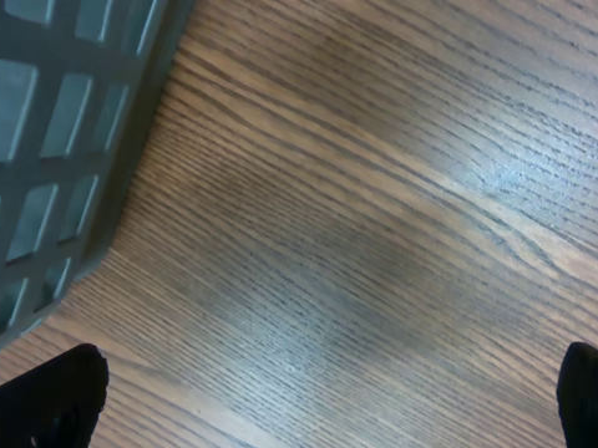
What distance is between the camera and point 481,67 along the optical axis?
0.540 feet

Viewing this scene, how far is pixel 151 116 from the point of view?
0.646 ft

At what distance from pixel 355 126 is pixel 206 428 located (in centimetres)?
18.1

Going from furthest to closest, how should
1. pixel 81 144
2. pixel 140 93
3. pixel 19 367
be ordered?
pixel 19 367, pixel 140 93, pixel 81 144

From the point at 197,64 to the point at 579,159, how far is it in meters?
0.17

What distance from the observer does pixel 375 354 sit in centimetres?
19.6

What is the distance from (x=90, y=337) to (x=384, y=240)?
17.2 centimetres

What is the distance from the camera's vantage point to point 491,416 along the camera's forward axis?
188 millimetres

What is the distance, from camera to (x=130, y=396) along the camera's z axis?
23.3 cm

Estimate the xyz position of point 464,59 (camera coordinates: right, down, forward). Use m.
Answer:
(0.069, -0.069, 0.166)

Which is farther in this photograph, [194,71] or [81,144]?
[194,71]

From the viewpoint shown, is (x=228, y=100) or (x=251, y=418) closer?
(x=228, y=100)

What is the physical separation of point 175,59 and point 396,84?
10.4cm

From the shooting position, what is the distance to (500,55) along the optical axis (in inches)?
6.39

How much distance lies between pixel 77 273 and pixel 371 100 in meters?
0.15

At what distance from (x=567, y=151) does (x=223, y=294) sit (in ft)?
0.56

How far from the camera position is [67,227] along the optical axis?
162 mm

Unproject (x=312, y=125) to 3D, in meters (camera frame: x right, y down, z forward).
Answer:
(0.006, -0.045, 0.184)

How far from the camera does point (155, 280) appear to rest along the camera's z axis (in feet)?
0.71

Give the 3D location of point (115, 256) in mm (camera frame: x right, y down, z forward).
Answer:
(-97, 17, 219)

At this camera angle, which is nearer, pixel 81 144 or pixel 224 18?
pixel 81 144

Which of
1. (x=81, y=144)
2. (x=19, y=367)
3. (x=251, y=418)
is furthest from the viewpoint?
(x=19, y=367)

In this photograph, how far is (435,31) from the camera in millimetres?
166
